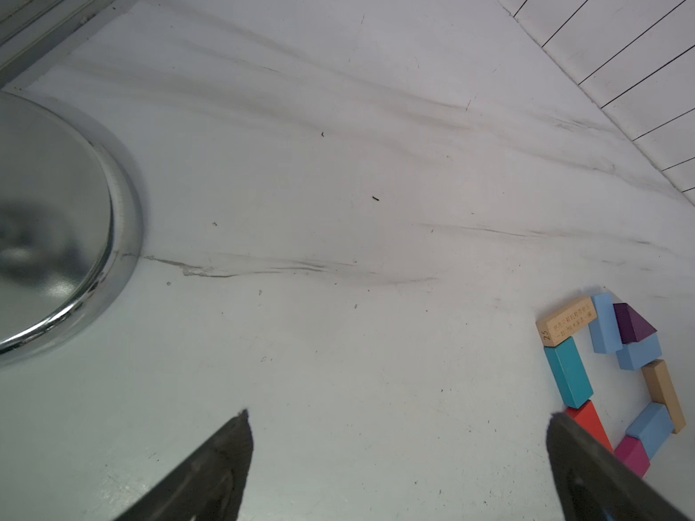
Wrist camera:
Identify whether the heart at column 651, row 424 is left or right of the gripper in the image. right
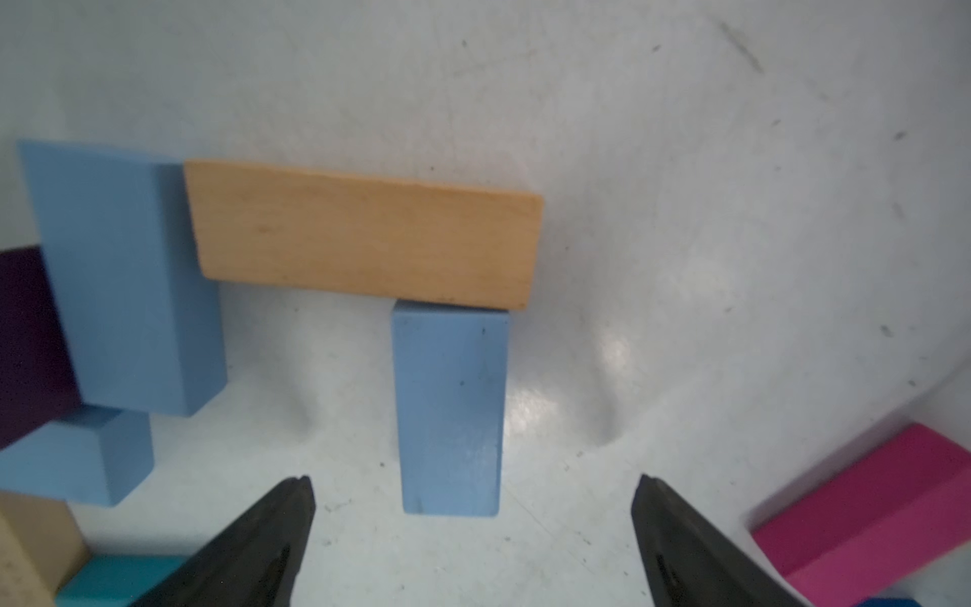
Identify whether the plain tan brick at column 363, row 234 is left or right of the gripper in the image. left
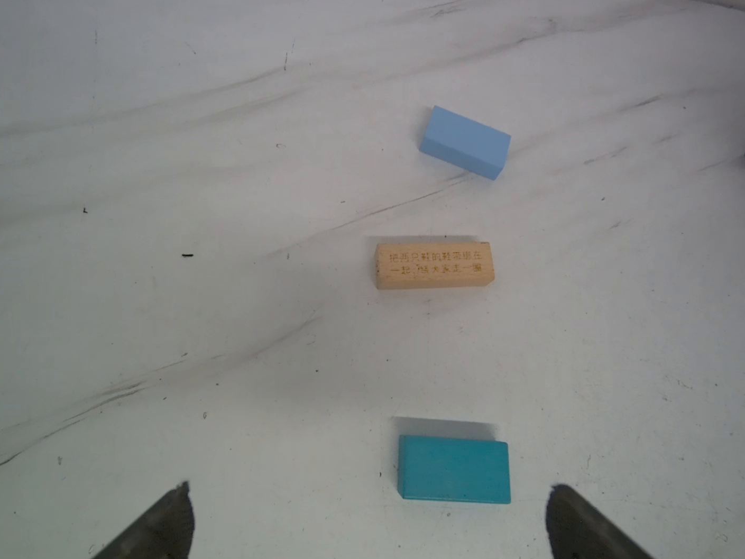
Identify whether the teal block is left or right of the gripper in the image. right
